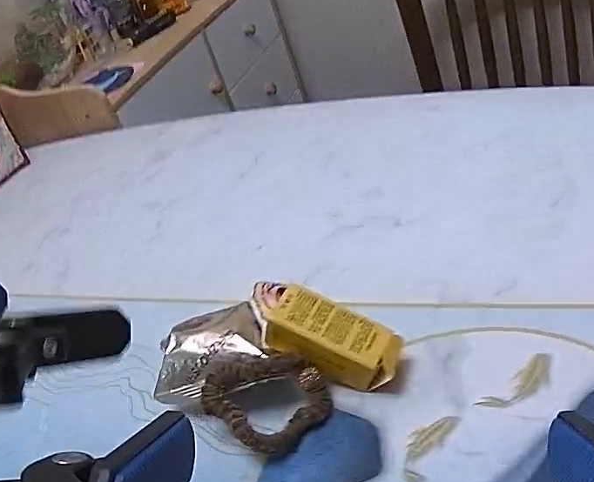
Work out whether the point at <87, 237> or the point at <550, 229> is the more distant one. the point at <87, 237>
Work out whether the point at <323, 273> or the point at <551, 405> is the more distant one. the point at <323, 273>
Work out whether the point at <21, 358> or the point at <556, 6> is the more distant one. the point at <556, 6>
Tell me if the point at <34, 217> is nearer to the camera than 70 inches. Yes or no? yes
